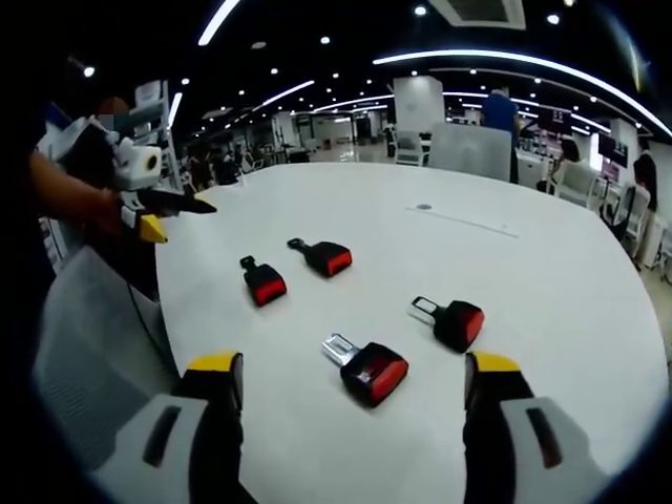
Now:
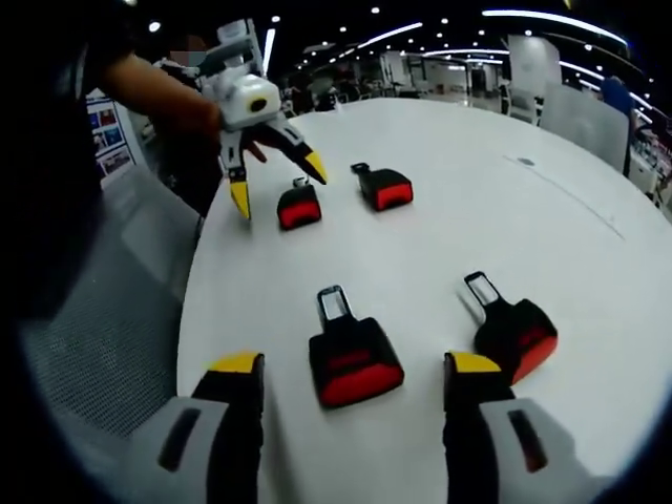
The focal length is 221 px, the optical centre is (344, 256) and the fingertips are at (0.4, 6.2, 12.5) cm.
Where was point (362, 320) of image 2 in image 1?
[366, 346]
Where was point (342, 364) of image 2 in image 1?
[372, 372]
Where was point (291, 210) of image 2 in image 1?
[263, 289]
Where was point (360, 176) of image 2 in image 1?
[302, 252]
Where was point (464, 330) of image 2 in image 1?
[423, 332]
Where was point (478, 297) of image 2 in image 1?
[425, 310]
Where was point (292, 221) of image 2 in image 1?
[265, 297]
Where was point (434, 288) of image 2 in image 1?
[391, 315]
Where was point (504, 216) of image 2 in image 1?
[420, 256]
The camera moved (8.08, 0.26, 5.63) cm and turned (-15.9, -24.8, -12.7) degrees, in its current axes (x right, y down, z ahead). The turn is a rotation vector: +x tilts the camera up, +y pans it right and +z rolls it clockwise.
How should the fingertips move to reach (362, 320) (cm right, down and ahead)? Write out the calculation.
Same point in image 1: (366, 346)
Lens distortion: small
Corrected for the turn = (366, 346) rotated by (15.9, 24.8, 12.7) degrees = (452, 300)
Shift in x = 452 - 362 = 90 px
Pixels from centre = 452 - 344 = 108 px
Depth = (focal length · move right - pixels from centre · move ahead) / shift = (221 · 8.08 - 108 · 5.63) / 90 = (1785.68 - 608.04) / 90 = 1177.64 / 90 = 13.1 cm
Right of the camera = (x - centre x) · depth / focal length = (362 - 344) · 13.1 / 221 = 1.1 cm
Down from the camera = (y - centre y) · depth / focal length = (320 - 256) · 13.1 / 221 = 3.8 cm
From the fingertips = (right, down, depth) - fingertips = (1.1, 3.8, 13.1) - (0.4, 6.2, 12.5) = (0.7, -2.4, 0.6) cm
If I closed now, would that point be between the fingertips? no
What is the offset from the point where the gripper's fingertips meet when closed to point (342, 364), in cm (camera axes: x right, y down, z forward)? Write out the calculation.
Same point in image 1: (372, 372)
Lens distortion: small
Corrected for the turn = (372, 372) rotated by (15.9, 24.8, 12.7) degrees = (450, 326)
Shift in x = 450 - 342 = 108 px
Pixels from centre = 450 - 344 = 106 px
Depth = (focal length · move right - pixels from centre · move ahead) / shift = (221 · 8.08 - 106 · 5.63) / 108 = (1785.68 - 596.78) / 108 = 1188.9 / 108 = 11.0 cm
Right of the camera ≈ -0.1 cm
Down from the camera ≈ 5.9 cm
From the fingertips = (right, down, depth) - fingertips = (-0.1, 5.9, 11.0) - (0.4, 6.2, 12.5) = (-0.5, -0.3, -1.5) cm
If I closed now, would that point be between the fingertips? yes
